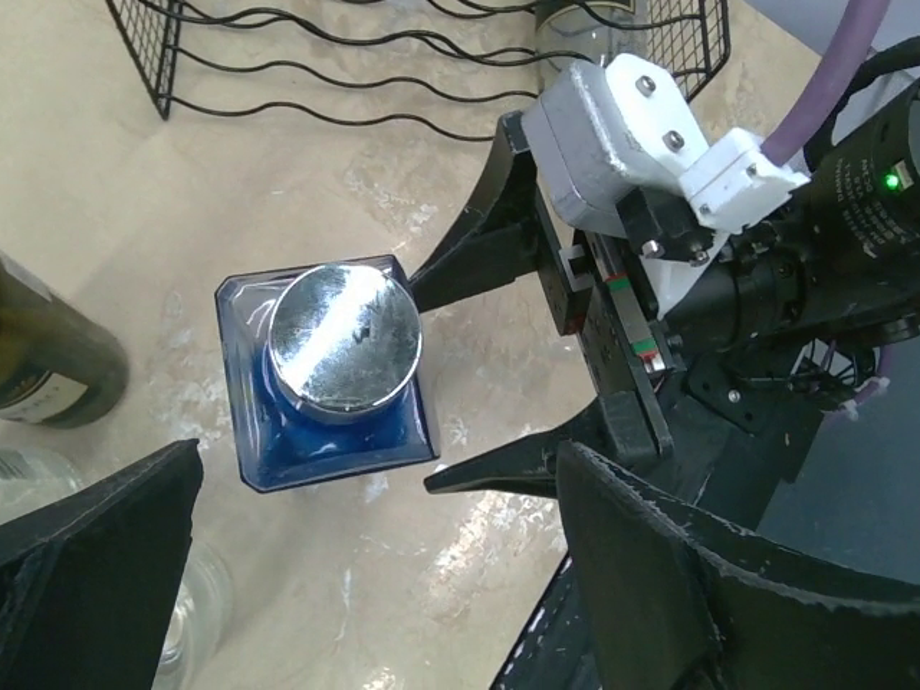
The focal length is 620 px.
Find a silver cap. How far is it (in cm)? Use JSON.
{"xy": [345, 344], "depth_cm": 13.2}
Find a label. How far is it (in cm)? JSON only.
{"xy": [45, 398], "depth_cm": 31.5}
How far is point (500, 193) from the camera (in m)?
0.248
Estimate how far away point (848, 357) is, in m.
0.481
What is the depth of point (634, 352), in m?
0.195
